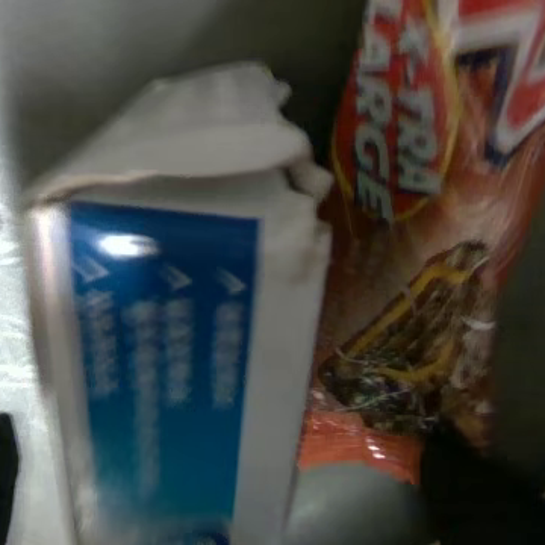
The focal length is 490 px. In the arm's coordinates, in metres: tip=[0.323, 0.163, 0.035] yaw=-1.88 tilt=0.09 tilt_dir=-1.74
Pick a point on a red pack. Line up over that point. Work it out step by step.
Red pack: at (470, 70)
Where the gripper would land: (211, 405)
Gap right in the image ~ 0.031 m
Gap up in the image ~ 0.068 m
Image right, in the arm's axes = (cos(yaw), sin(yaw)) = (cos(-1.88), sin(-1.88)) = (-0.304, -0.953)
Image up, in the arm's axes = (-sin(yaw), cos(yaw)) = (0.953, -0.304)
Move = gap right * image right + gap up * image up = 0.031 * (-0.304, -0.953) + 0.068 * (0.953, -0.304) = (0.055, -0.050) m
New position = tip + move = (0.323, 0.163) + (0.055, -0.050) = (0.378, 0.113) m
Distance to move = sqrt(0.055**2 + (-0.050)**2) = 0.074 m
Lined up already (within 0.02 m)? 0.074 >= 0.02, so no
